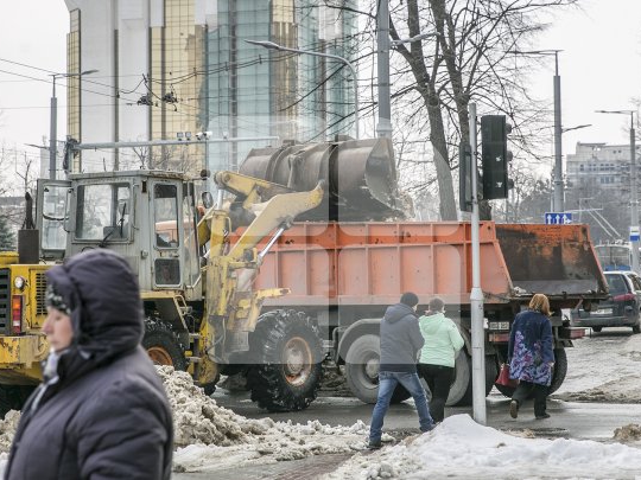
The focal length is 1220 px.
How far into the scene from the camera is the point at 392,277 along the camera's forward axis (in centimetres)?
1647

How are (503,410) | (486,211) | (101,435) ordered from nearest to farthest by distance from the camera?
(101,435), (503,410), (486,211)

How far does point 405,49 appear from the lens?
2533cm

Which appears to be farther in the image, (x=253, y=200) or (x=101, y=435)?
(x=253, y=200)

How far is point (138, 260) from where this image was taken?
15.0 metres

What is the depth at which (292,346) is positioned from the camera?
644 inches

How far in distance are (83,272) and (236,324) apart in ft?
42.3

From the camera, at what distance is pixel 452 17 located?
24988 mm

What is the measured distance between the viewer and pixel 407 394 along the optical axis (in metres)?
17.0

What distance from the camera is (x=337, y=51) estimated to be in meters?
26.2

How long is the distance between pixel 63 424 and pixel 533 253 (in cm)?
1417

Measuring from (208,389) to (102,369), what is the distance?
1330cm

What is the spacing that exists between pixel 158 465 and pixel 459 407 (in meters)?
13.4

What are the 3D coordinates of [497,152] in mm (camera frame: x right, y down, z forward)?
(2010, -995, 13760)

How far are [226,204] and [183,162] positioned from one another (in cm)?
5117

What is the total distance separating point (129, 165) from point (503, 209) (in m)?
22.2

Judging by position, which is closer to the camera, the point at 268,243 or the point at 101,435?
the point at 101,435

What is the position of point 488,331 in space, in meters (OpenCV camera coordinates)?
(2.21, 1.20, 15.98)

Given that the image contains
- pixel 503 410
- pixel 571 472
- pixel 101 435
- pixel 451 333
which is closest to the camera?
pixel 101 435

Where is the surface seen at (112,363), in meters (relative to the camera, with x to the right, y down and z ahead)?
(-0.57, 0.34, 3.33)

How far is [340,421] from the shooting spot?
585 inches

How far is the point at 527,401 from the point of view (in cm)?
1727

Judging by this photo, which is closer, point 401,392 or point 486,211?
point 401,392
